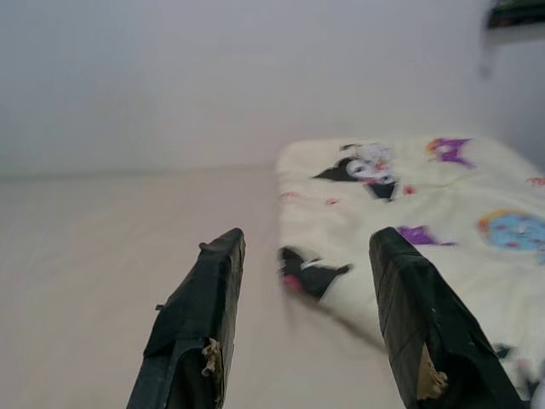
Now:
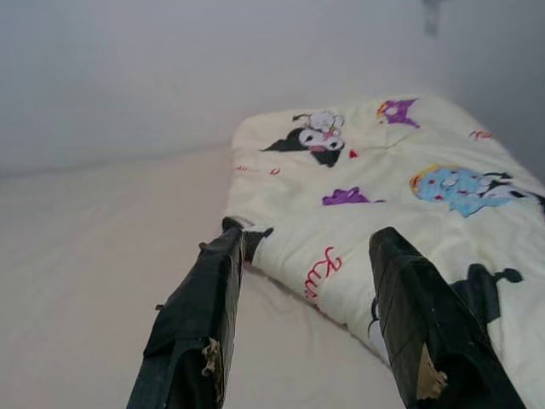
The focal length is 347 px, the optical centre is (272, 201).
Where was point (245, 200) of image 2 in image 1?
[303, 230]
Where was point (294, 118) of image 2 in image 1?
[342, 148]
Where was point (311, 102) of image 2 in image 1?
[357, 132]
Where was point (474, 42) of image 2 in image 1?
[529, 87]
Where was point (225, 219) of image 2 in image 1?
[283, 250]
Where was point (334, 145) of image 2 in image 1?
[385, 178]
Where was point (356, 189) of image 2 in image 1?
[420, 229]
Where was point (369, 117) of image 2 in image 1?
[419, 153]
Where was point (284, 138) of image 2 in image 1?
[334, 167]
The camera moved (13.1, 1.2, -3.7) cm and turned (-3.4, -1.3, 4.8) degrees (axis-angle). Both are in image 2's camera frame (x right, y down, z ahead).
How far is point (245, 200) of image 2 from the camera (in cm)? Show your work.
Same point in image 1: (303, 230)
Lens distortion: small
Without the rotation = (303, 230) rotated by (3.4, 1.3, -4.8) degrees = (312, 206)
Parallax in x = 312 - 245 = 67 px
Pixels from centre = 312 - 272 = 40 px
Depth = (focal length * move right - pixels from centre * move ahead) / parallax = (347 * 13.1 - 40 * (-3.7)) / 67 = (4545.7 - (-148)) / 67 = 4693.7 / 67 = 70.1 cm
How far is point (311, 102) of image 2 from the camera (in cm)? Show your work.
Same point in image 1: (357, 132)
Lens distortion: small
Without the rotation = (357, 132) rotated by (3.4, 1.3, -4.8) degrees = (360, 102)
Parallax in x = 360 - 311 = 49 px
Pixels from centre = 360 - 272 = 88 px
Depth = (focal length * move right - pixels from centre * move ahead) / parallax = (347 * 13.1 - 88 * (-3.7)) / 49 = (4545.7 - (-325.6)) / 49 = 4871.3 / 49 = 99.4 cm
